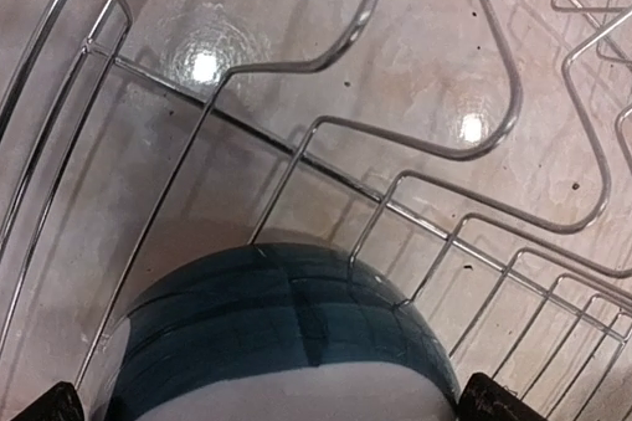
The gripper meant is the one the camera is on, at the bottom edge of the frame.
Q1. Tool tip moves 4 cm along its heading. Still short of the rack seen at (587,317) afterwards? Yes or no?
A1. Yes

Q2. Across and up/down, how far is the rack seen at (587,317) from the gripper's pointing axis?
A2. 18.1 cm to the right, 6.2 cm down

